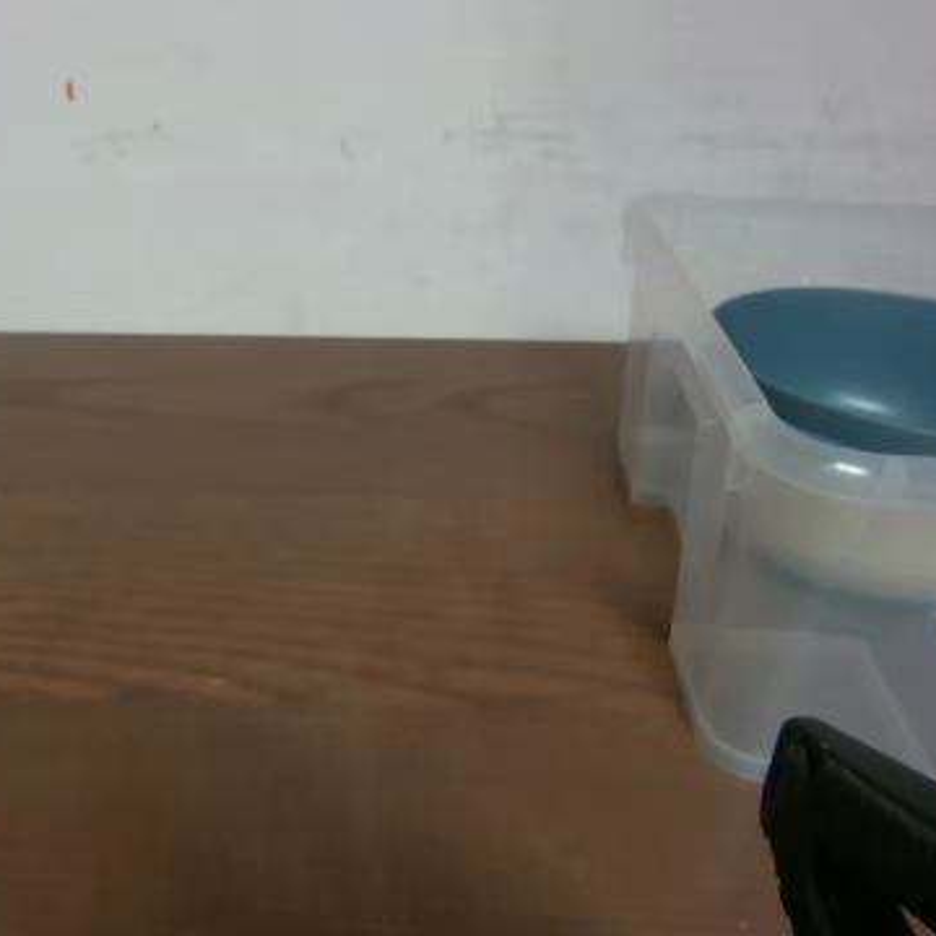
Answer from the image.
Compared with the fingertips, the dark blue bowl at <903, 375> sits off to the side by 0.283 m to the right.
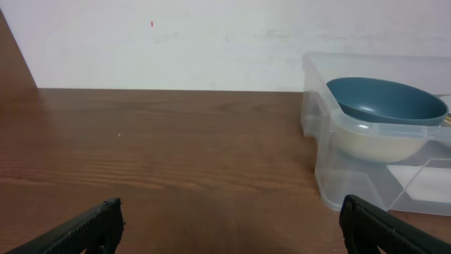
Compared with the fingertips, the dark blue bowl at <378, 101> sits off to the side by 0.282 m to the right.
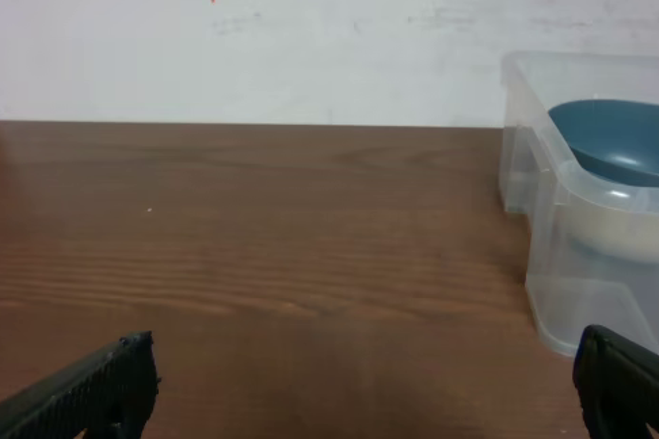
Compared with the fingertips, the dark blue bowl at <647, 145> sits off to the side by 0.283 m to the right.
